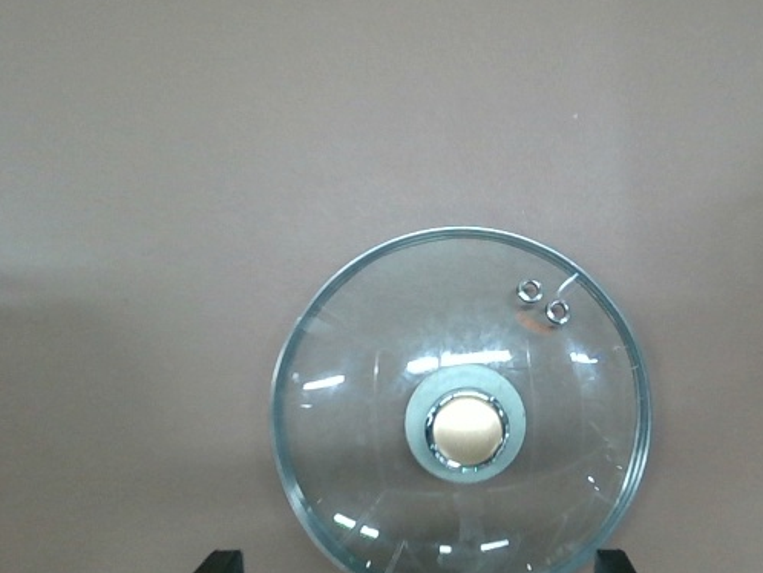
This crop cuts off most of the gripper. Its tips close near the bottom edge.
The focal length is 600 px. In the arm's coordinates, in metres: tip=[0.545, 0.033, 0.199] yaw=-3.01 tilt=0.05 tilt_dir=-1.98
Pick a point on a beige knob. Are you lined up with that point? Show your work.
Beige knob: pixel (469, 428)
Going straight down, the gripper lands at: (432, 437)
Offset right in the picture ~ 0.021 m
Offset up in the picture ~ 0.005 m
Picture right, in the arm's axes = (cos(yaw), sin(yaw)) = (cos(-3.01), sin(-3.01)) = (-0.991, -0.131)
Picture up, in the arm's axes = (-sin(yaw), cos(yaw)) = (0.131, -0.991)
Move = offset right * picture right + offset up * picture up = 0.021 * (-0.991, -0.131) + 0.005 * (0.131, -0.991) = (-0.020, -0.008) m
Target = tip + move = (0.545, 0.033) + (-0.020, -0.008) = (0.525, 0.025) m
Length of the move = sqrt((-0.020)**2 + (-0.008)**2) = 0.022 m
Lined up (within 0.02 m)? 0.022 >= 0.02, so no
